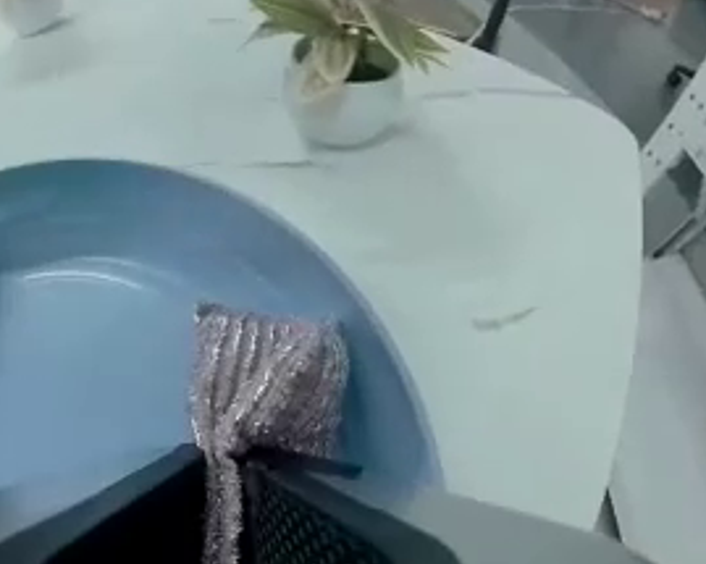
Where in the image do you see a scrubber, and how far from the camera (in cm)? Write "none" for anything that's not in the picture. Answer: [221, 502], 9.8 cm
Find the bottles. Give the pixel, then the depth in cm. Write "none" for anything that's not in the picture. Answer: none
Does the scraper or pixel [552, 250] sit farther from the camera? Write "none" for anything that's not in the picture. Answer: none
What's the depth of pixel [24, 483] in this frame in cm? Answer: 9.6 cm.
